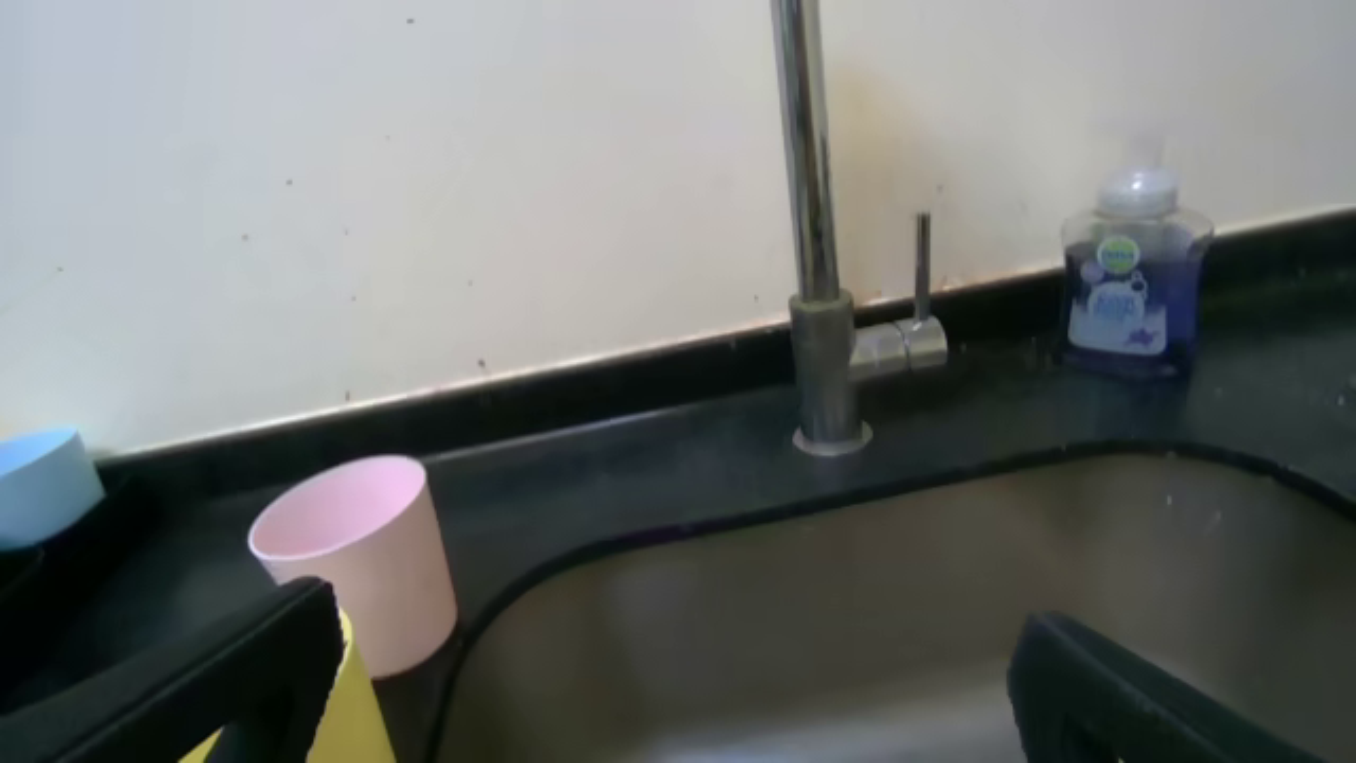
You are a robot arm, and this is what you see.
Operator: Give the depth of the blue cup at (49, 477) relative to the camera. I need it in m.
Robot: Roughly 0.429 m.
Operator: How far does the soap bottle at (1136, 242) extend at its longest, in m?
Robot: Maybe 0.131 m.
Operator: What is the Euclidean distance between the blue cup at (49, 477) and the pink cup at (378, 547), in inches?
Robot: Straight line: 11.7 in.
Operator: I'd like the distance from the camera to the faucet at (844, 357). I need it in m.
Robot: Its depth is about 0.399 m.
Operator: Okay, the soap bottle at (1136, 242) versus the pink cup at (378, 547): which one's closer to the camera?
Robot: That's the pink cup.
